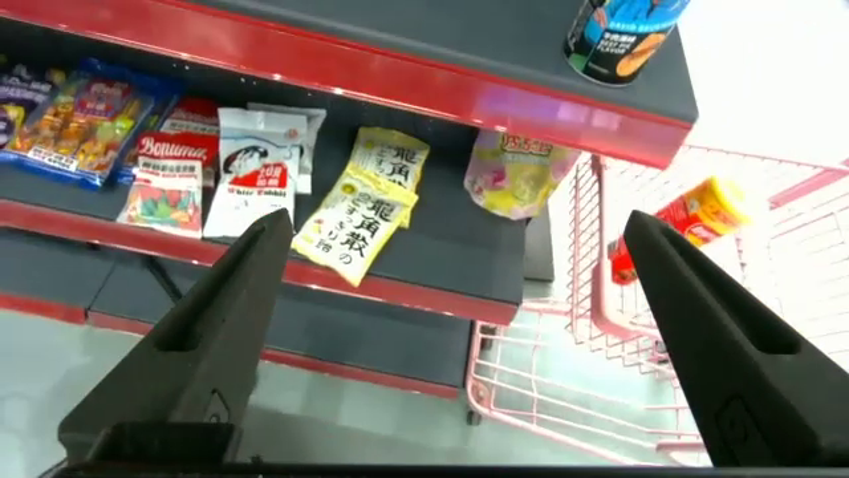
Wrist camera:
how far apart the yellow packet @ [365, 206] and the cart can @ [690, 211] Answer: 45 centimeters
